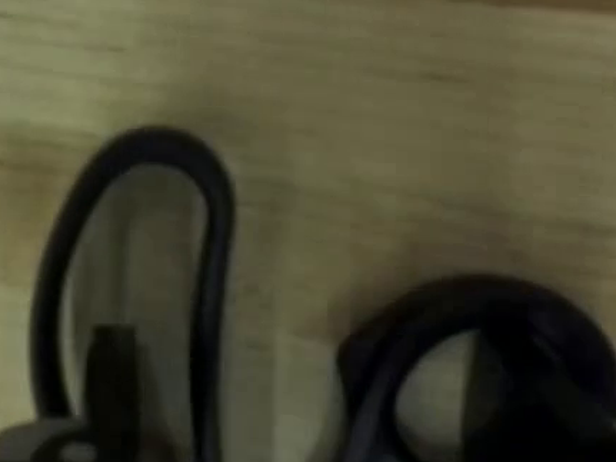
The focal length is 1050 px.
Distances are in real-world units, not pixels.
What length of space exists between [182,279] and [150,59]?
36 mm

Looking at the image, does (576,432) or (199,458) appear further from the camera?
(199,458)

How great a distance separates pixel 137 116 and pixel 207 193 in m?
0.017

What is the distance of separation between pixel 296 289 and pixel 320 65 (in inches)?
1.41

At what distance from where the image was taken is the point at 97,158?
6.45 inches

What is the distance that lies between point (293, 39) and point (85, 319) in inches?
2.21

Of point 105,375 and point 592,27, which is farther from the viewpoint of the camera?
point 592,27

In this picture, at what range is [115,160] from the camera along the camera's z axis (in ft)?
0.536

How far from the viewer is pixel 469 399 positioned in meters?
0.177

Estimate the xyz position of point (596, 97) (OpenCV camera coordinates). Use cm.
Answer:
(4.3, -2.0, 17.0)

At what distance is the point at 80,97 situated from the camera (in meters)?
0.165

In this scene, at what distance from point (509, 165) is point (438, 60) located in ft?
0.065

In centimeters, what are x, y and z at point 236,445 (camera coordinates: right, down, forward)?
(-1.2, 3.6, 17.6)

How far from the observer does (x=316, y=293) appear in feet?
0.565

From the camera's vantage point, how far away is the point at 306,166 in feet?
0.554

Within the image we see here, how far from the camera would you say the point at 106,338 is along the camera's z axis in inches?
5.98

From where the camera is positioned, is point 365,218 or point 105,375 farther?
point 365,218

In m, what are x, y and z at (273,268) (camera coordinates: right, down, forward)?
(-0.006, 0.006, 0.171)

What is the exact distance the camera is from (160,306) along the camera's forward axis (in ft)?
0.562

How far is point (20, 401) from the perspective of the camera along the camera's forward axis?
0.566ft
